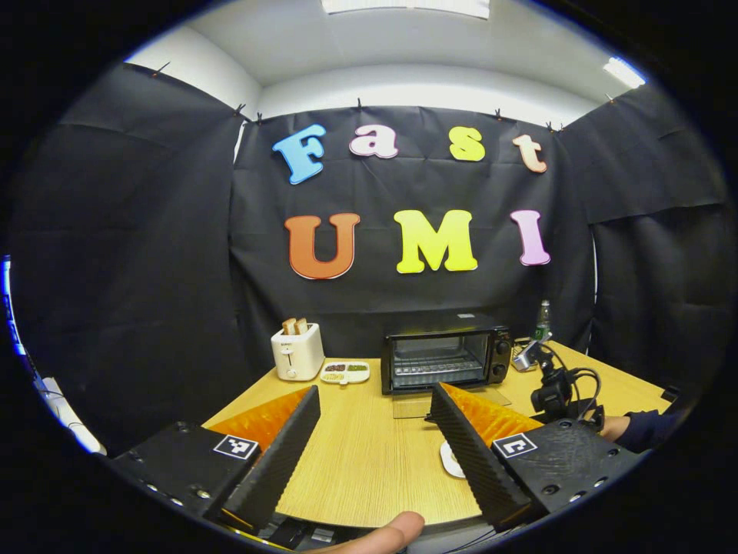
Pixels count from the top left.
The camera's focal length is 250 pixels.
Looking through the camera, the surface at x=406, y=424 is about 41 centimetres away.
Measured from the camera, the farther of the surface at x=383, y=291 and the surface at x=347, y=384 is the surface at x=383, y=291.
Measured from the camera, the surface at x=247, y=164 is 92 centimetres away.
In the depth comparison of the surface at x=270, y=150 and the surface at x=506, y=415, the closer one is the surface at x=506, y=415.
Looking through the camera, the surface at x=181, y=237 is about 66 centimetres away.
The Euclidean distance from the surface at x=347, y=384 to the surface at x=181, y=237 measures 77 centimetres.
